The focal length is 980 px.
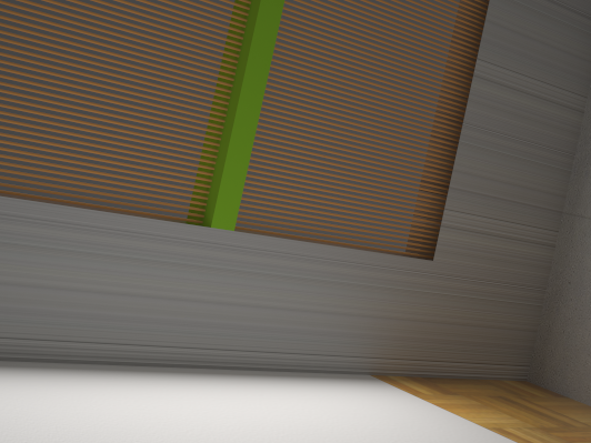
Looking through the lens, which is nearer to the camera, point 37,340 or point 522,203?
point 37,340

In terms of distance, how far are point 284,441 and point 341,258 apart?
4.86 ft

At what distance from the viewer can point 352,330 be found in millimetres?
5261

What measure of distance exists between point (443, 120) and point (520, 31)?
74cm

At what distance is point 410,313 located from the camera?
5510 millimetres

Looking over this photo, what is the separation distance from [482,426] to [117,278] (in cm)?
188

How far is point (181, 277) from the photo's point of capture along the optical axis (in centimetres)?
453

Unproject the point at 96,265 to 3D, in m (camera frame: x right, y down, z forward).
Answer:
(-0.85, 0.19, 4.25)

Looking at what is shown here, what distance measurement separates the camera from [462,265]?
5710 mm

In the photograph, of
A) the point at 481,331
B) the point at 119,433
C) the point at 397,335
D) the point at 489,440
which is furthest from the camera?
the point at 481,331

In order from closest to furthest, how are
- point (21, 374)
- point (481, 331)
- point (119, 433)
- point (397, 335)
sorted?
point (119, 433), point (21, 374), point (397, 335), point (481, 331)

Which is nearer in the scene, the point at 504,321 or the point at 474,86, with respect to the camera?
the point at 474,86

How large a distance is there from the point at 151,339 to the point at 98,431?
1.06 m

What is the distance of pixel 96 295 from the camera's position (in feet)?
14.0

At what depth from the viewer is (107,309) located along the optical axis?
4.32m

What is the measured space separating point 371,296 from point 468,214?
820 mm

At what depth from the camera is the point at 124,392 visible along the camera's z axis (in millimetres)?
4007

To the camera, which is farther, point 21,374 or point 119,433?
point 21,374

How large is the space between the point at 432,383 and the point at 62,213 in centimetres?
244

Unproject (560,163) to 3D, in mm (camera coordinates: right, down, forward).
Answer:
(1657, -362, 6109)

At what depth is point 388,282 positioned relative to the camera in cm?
536

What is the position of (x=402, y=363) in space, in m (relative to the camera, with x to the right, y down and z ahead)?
(0.60, 0.79, 5.55)

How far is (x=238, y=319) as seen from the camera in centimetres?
478
